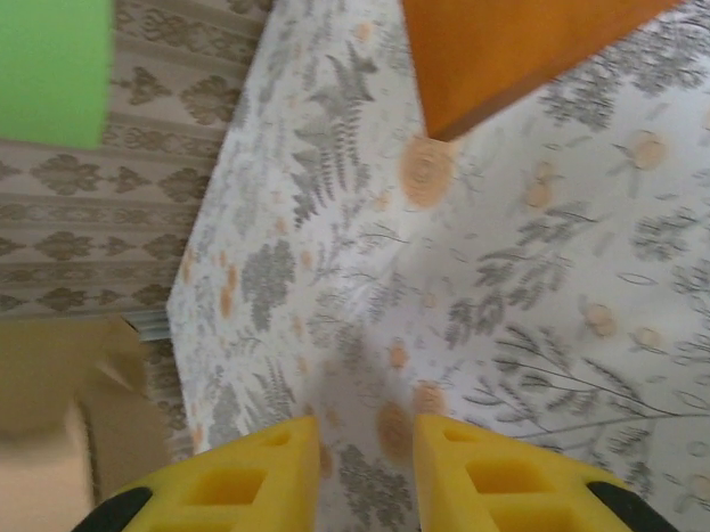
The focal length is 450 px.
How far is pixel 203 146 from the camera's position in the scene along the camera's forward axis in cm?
55.9

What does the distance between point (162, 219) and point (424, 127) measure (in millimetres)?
497

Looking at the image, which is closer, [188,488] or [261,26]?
[188,488]

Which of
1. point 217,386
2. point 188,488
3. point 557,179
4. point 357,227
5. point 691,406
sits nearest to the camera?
point 188,488

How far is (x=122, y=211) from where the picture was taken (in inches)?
23.87

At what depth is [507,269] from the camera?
0.722 feet

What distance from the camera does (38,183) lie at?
524 mm

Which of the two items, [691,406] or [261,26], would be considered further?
[261,26]

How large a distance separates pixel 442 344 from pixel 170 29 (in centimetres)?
39.5

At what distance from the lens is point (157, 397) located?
2.594ft

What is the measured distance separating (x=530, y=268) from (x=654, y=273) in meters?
0.053

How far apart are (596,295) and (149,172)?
1.779ft

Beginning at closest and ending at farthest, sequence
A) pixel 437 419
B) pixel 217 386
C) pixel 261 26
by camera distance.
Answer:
1. pixel 437 419
2. pixel 261 26
3. pixel 217 386

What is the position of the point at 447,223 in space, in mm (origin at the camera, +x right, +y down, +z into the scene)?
(52, -24, 252)

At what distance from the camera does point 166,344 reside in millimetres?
853

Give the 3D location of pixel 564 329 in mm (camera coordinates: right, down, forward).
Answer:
(94, 29, 197)

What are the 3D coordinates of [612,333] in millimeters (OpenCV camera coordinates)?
(106, 28, 180)

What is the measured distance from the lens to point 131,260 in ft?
2.294

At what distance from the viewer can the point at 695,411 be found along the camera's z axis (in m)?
0.157

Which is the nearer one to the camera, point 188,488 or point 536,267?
point 188,488

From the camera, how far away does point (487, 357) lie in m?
0.232

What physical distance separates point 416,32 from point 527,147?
9.3cm

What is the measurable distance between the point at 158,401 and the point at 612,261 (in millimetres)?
797
